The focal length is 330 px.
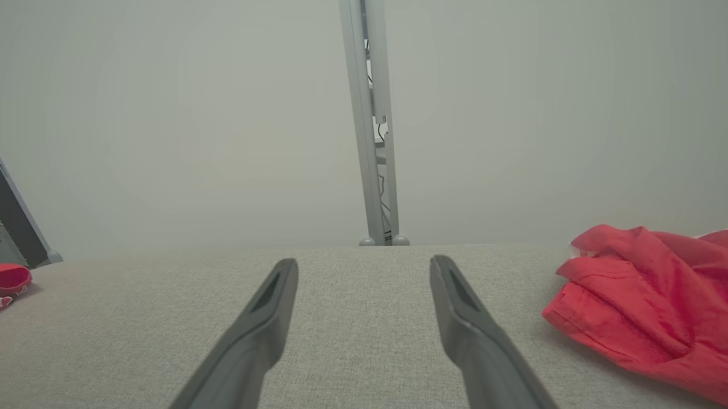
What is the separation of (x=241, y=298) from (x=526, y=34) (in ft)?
1.963

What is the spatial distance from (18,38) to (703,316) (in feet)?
3.859

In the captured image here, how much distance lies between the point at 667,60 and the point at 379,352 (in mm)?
669

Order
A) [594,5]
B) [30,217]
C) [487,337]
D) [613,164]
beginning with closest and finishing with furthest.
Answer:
[487,337] < [594,5] < [613,164] < [30,217]

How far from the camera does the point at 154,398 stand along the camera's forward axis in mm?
234

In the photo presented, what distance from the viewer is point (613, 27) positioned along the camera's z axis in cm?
53.2

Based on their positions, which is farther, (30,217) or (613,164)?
(30,217)

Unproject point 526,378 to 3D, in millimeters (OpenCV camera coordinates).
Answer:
(31, 34, 63)

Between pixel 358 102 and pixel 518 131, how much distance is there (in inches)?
12.08

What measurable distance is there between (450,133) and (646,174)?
370 mm

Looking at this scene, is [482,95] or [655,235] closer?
[655,235]

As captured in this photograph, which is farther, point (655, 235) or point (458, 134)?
point (458, 134)

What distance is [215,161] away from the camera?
73.3 cm

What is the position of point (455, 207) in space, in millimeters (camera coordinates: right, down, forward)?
(193, 8, 699)

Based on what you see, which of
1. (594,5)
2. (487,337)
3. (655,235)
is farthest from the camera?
(594,5)

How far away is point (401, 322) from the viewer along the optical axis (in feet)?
0.931

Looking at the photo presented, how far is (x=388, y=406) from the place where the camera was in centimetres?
21.0

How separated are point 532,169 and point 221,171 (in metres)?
0.656

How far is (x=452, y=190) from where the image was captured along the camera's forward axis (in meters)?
0.685

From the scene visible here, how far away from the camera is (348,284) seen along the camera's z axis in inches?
13.69

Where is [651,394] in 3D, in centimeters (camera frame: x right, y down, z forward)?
(17.9, 11.8, 19.8)

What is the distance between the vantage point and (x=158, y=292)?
374 millimetres

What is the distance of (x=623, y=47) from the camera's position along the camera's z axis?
0.540 m
